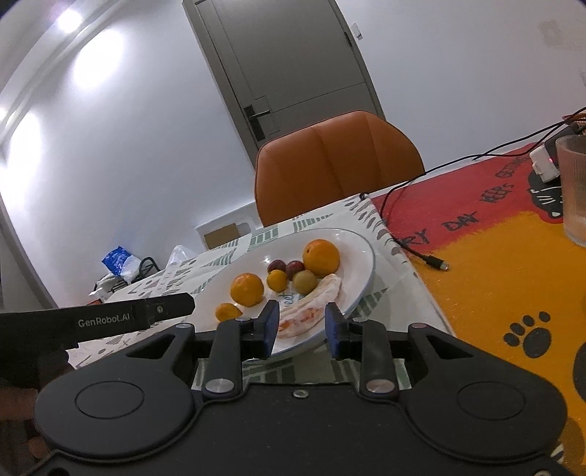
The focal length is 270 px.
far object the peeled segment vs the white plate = the white plate
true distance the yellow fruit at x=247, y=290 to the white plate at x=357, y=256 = 12.4 centimeters
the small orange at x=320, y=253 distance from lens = 29.0 centimeters
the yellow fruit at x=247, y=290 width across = 3.8 centimeters
